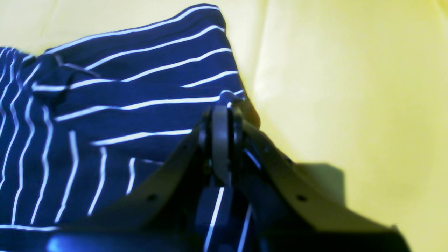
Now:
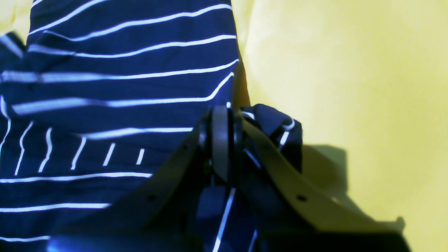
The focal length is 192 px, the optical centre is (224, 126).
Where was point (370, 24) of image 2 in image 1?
[363, 85]
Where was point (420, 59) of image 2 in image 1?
[411, 117]
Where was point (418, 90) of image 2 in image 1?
[411, 146]
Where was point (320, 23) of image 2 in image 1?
[318, 84]
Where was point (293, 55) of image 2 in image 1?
[294, 114]
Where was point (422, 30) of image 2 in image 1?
[410, 90]
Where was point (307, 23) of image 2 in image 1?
[305, 84]
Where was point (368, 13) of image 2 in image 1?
[360, 75]
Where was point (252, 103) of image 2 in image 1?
hidden
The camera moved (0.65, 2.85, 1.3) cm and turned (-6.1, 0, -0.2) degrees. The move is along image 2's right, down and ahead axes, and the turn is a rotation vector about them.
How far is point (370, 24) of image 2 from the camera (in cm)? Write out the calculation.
Match in image 1: (363, 85)
Lens distortion: small
Corrected for the turn = (363, 85) rotated by (6.1, 0, 0.2) degrees = (367, 64)
Shift in y = 64 - 24 = 40 px
Pixels from centre = 64 - 126 = -62 px
Depth = (focal length * move down - pixels from centre * move ahead) / shift = (192 * 2.85 - (-62) * 1.3) / 40 = (547.2 - (-80.6)) / 40 = 627.8 / 40 = 15.7 cm
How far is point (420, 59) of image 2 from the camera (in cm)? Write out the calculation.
Match in image 1: (411, 117)
Lens distortion: small
Corrected for the turn = (411, 117) rotated by (6.1, 0, 0.2) degrees = (413, 97)
Shift in y = 97 - 59 = 38 px
Pixels from centre = 97 - 126 = -29 px
Depth = (focal length * move down - pixels from centre * move ahead) / shift = (192 * 2.85 - (-29) * 1.3) / 38 = (547.2 - (-37.7)) / 38 = 584.9 / 38 = 15.4 cm
